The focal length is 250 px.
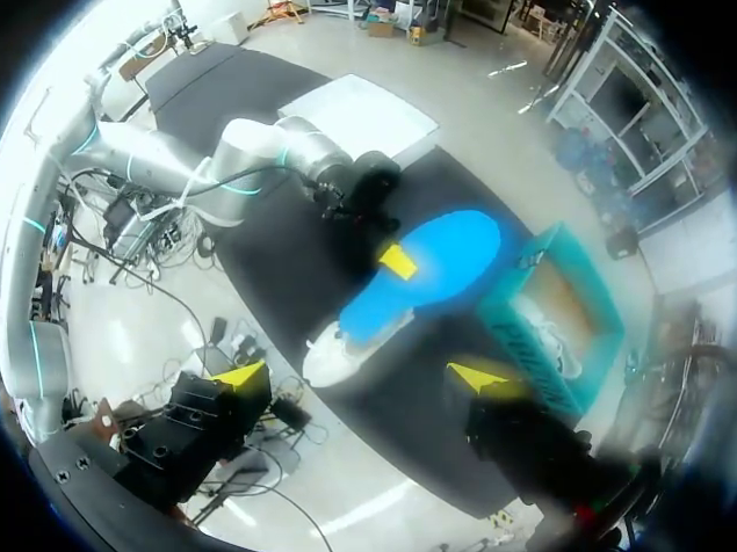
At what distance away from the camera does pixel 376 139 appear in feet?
1.756

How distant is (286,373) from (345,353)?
0.835 m

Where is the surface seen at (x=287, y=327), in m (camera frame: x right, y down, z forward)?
(-0.188, 0.120, 0.540)

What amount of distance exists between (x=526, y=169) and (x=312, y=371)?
205.5cm

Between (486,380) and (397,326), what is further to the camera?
(397,326)

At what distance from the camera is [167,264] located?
1.348 m

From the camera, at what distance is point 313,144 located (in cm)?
34.3

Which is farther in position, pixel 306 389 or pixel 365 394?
pixel 306 389

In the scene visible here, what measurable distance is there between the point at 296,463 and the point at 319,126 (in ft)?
4.568

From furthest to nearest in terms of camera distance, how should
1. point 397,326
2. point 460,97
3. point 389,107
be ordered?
point 460,97 > point 389,107 > point 397,326

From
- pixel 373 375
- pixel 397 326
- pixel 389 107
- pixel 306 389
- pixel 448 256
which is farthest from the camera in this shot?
pixel 306 389

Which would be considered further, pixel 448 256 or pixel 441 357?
pixel 441 357

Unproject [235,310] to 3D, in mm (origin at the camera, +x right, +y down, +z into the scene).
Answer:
(-788, 202, 1290)

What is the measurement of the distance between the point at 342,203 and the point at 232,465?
4.254ft

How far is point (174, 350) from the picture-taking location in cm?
122.1

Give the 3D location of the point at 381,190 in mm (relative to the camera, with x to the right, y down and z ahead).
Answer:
(17, -110, 303)

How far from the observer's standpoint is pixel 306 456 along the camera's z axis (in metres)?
1.023

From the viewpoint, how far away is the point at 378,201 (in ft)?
1.023

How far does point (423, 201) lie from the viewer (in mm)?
606

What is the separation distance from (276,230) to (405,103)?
0.508 m

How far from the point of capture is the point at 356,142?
533mm

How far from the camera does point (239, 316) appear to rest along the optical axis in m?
1.281

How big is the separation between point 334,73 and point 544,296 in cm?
257.4
